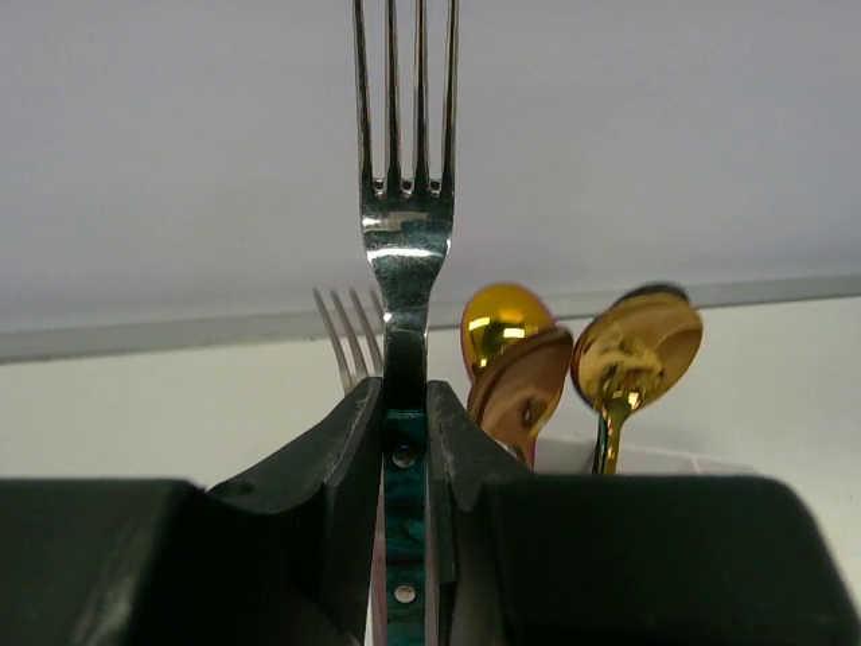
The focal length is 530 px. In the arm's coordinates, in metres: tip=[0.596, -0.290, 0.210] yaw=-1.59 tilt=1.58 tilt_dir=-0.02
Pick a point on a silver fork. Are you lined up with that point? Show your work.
Silver fork: pixel (408, 211)
Where the gripper would land if it went straight down: (404, 391)
Offset right in the picture: about -0.002 m
Offset up in the picture: about 0.024 m
Picture right, in the arm's axes = (cos(yaw), sin(yaw)) = (cos(-1.59), sin(-1.59)) = (-0.019, -1.000)
Picture up, in the arm's axes = (-sin(yaw), cos(yaw)) = (1.000, -0.019)
Move = offset right * picture right + offset up * picture up = -0.002 * (-0.019, -1.000) + 0.024 * (1.000, -0.019) = (0.024, 0.002) m
New position = tip + move = (0.596, -0.290) + (0.024, 0.002) = (0.620, -0.288) m
Length of the move = sqrt(0.024^2 + 0.002^2) = 0.024 m
Lined up (within 0.02 m)? 0.024 >= 0.02, so no
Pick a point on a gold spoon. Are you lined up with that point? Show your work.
Gold spoon: pixel (515, 349)
Where the gripper would land if it went straight down: (404, 391)
Offset right in the picture: about 0.031 m
Offset up in the picture: about 0.011 m
Picture right, in the arm's axes = (cos(yaw), sin(yaw)) = (cos(-1.59), sin(-1.59)) = (-0.019, -1.000)
Picture up, in the arm's axes = (-sin(yaw), cos(yaw)) = (1.000, -0.019)
Move = offset right * picture right + offset up * picture up = 0.031 * (-0.019, -1.000) + 0.011 * (1.000, -0.019) = (0.010, -0.031) m
New position = tip + move = (0.596, -0.290) + (0.010, -0.031) = (0.606, -0.321) m
Length of the move = sqrt(0.010^2 + (-0.031)^2) = 0.033 m
Lined up (within 0.02 m)? 0.033 >= 0.02, so no
